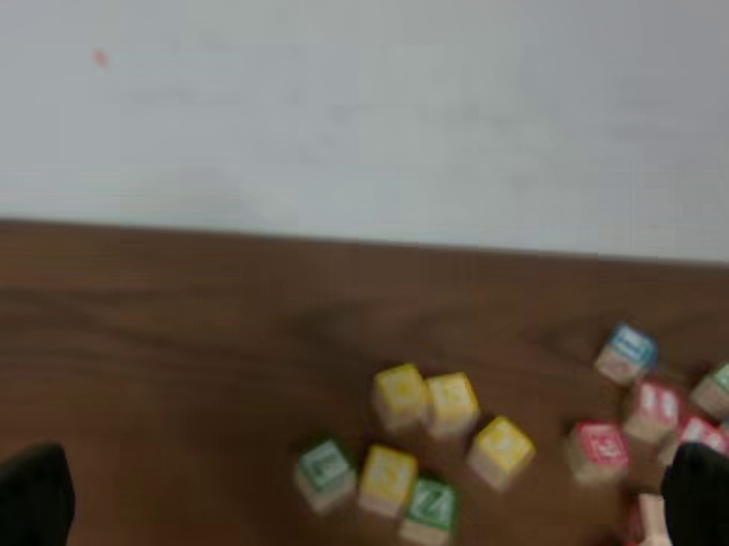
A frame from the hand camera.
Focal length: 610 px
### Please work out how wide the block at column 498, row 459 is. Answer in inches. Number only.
1.5

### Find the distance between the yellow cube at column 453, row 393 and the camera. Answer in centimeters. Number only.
43.5

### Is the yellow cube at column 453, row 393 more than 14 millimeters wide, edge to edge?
Yes.

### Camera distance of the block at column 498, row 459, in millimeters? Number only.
405

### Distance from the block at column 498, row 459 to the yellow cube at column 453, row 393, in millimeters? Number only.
55

